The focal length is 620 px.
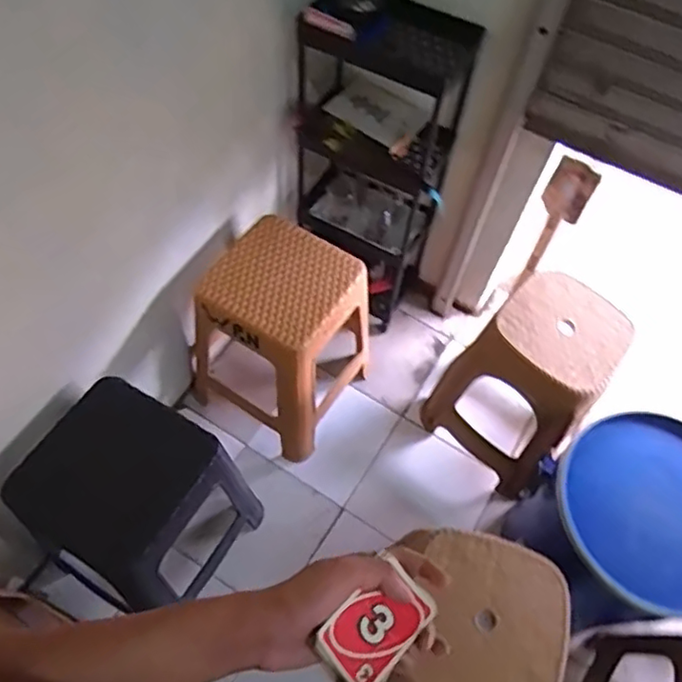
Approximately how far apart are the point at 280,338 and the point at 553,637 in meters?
0.71

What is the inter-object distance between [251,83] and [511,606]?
1.06 metres

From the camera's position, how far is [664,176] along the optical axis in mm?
1184

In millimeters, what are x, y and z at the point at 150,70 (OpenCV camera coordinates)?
(-305, -435, 996)

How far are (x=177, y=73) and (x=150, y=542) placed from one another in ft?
2.59

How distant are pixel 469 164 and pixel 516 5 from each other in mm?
352

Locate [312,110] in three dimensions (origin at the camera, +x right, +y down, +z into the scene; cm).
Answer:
(-6.3, -51.9, 139.1)

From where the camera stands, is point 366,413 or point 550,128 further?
point 366,413

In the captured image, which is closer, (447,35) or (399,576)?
(399,576)

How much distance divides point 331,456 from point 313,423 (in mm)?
180

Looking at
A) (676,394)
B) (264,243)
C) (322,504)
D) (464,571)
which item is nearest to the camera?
(464,571)

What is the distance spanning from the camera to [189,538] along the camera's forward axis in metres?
1.49

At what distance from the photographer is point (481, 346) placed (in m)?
1.39

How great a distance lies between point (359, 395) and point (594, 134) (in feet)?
2.81

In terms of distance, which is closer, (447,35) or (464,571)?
(464,571)

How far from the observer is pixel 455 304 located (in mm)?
1804

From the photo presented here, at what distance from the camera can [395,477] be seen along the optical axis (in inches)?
61.46

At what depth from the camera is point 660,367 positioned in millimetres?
1776

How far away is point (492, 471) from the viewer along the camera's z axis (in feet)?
5.08

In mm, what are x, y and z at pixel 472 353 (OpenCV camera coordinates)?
(306, 30, 1426)

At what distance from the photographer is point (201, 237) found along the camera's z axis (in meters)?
1.35

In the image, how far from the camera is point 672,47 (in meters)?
1.02

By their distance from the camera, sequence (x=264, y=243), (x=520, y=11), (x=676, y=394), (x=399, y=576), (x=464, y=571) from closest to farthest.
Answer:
1. (x=399, y=576)
2. (x=464, y=571)
3. (x=520, y=11)
4. (x=264, y=243)
5. (x=676, y=394)
